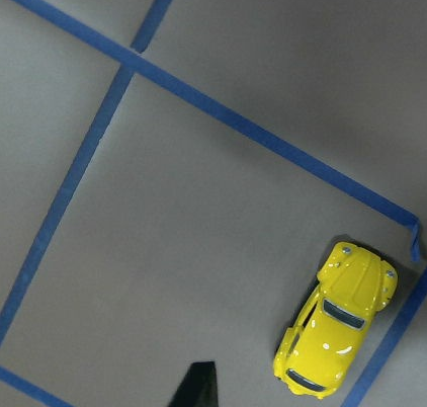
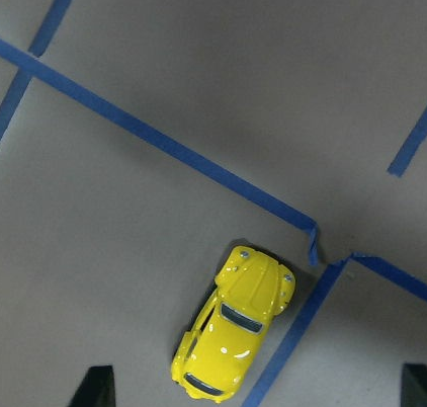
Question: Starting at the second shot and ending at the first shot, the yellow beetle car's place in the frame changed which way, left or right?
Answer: Right.

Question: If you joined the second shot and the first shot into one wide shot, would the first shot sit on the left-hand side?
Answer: Yes.

